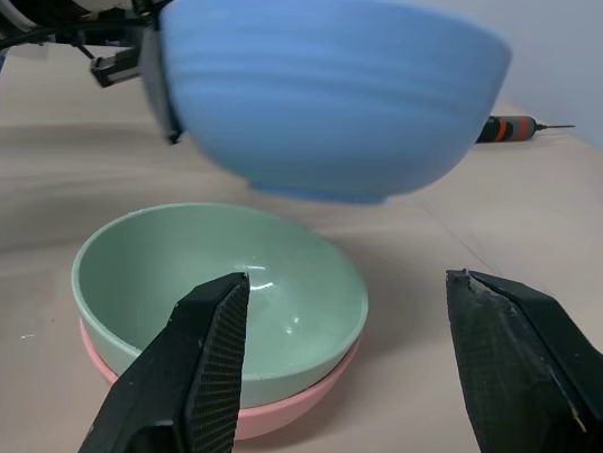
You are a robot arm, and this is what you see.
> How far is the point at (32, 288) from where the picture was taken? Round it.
About 28 cm
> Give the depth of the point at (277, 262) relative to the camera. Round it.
About 26 cm
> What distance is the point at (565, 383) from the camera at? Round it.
About 6 cm
